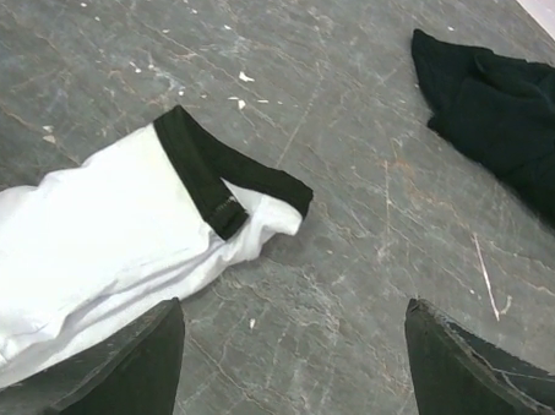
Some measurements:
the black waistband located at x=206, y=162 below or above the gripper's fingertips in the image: above
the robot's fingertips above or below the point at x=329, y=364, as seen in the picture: above
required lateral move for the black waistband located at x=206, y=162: left
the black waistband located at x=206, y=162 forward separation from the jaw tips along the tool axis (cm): 15.5
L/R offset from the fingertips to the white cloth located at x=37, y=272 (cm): left: 12.9
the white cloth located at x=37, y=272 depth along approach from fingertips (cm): 7.6
